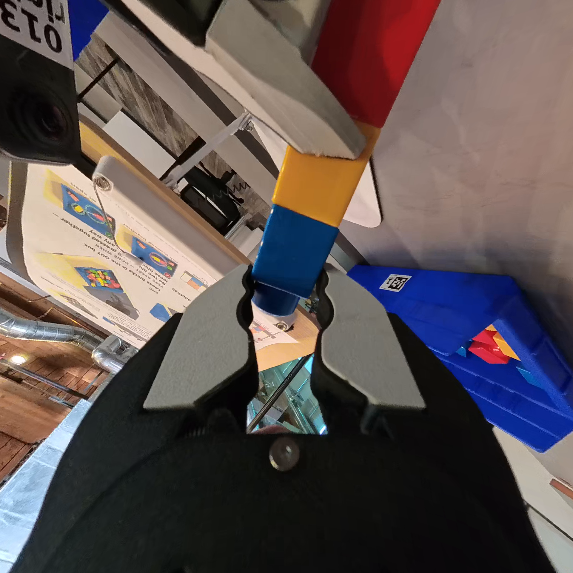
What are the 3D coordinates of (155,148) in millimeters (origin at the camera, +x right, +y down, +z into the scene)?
(-2162, -2285, 3971)

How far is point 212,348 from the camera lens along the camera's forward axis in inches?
3.03

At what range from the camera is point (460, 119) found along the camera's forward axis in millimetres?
154

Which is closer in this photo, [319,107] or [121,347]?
[319,107]

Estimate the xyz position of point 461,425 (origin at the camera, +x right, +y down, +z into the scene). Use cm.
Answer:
(4.2, 3.3, 5.8)

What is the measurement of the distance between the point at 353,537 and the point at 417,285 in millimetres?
315

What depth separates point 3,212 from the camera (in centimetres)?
442.1

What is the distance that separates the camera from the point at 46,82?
0.112 m

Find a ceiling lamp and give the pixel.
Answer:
(17, 359)

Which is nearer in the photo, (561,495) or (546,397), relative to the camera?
(546,397)

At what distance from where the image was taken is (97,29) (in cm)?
39.5

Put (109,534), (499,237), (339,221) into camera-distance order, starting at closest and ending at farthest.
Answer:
(109,534), (339,221), (499,237)

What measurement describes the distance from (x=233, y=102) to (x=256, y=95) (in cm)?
30.0

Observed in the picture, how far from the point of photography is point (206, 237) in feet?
0.706

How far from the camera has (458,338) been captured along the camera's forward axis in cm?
21.6

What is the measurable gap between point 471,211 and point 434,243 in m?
0.069

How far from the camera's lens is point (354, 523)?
0.133ft

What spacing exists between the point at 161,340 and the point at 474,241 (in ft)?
0.892
